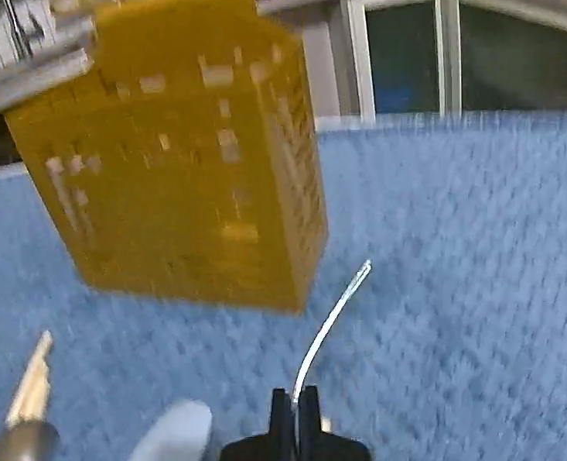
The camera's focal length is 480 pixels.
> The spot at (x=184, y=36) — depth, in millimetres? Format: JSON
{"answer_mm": 251}
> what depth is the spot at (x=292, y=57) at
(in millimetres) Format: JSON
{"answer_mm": 218}
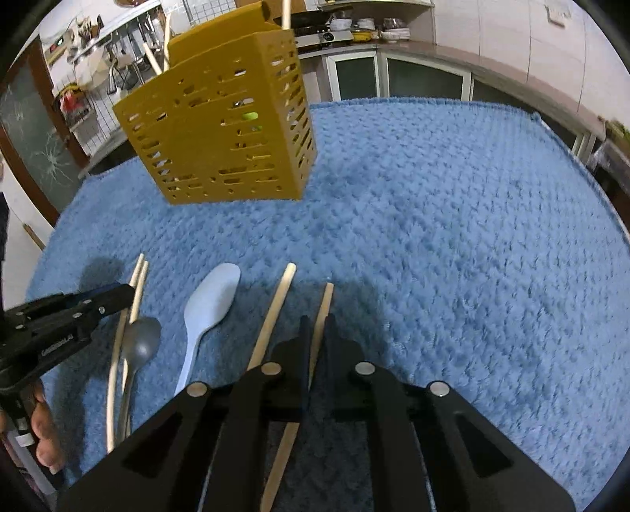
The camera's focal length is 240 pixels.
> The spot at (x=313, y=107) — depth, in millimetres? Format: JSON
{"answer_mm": 300}
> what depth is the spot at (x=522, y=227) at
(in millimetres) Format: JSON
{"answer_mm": 137}
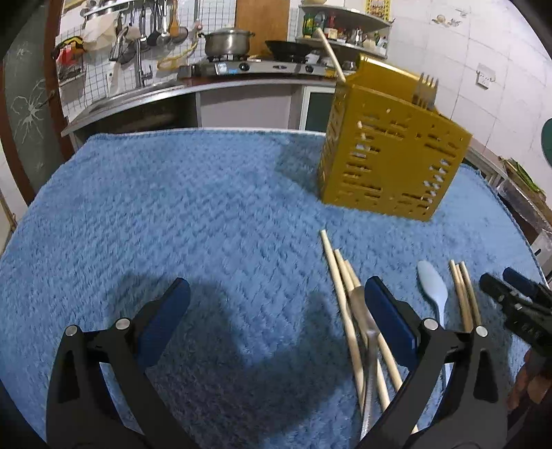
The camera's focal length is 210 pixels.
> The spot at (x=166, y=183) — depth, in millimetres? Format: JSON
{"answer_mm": 230}
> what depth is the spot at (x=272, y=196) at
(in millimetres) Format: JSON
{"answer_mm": 228}
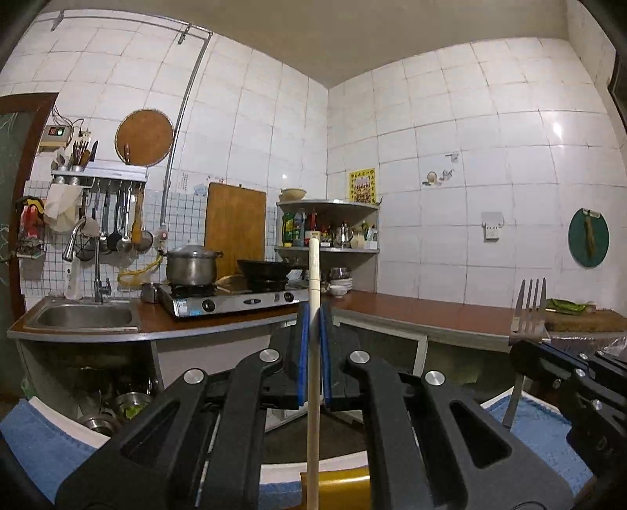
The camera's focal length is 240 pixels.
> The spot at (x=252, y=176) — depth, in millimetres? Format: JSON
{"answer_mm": 1579}
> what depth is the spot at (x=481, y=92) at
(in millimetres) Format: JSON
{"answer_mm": 1109}
